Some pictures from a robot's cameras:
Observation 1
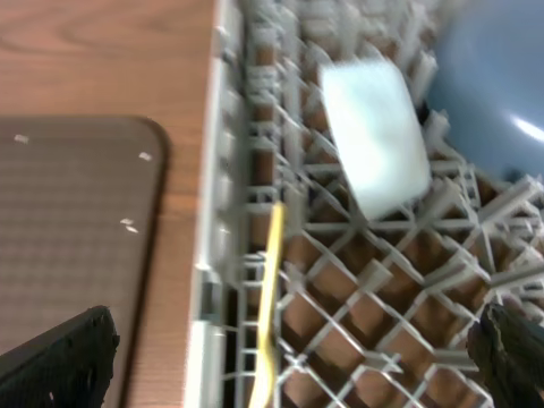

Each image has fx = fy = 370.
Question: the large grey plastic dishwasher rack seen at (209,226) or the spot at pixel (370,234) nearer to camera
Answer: The large grey plastic dishwasher rack seen at (209,226) sits closer.

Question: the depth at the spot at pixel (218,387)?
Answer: Depth: 226 millimetres.

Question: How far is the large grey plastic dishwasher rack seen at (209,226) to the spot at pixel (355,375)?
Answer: That's roughly 162 millimetres.

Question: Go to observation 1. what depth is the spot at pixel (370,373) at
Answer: It's about 279 millimetres away.

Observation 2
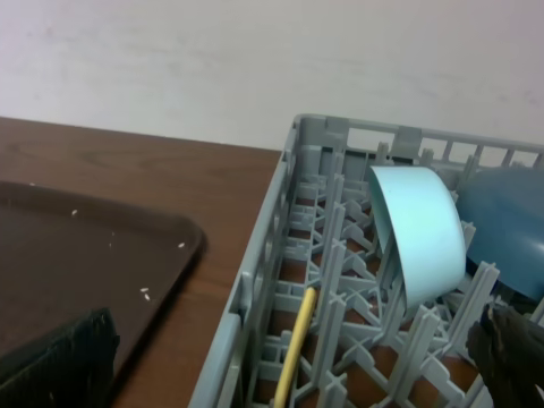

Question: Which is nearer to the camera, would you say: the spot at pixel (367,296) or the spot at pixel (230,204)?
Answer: The spot at pixel (367,296) is nearer the lens.

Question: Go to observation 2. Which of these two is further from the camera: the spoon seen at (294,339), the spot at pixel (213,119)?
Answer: Farther: the spot at pixel (213,119)

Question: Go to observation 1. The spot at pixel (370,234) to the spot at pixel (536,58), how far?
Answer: Straight line: 177 millimetres.

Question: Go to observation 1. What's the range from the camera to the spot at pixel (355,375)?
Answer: Roughly 277 millimetres.

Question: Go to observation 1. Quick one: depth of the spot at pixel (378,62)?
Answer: Roughly 234 millimetres.

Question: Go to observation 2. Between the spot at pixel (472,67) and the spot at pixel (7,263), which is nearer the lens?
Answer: The spot at pixel (7,263).

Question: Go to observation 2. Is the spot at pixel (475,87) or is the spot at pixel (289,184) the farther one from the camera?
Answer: I'd go with the spot at pixel (475,87).

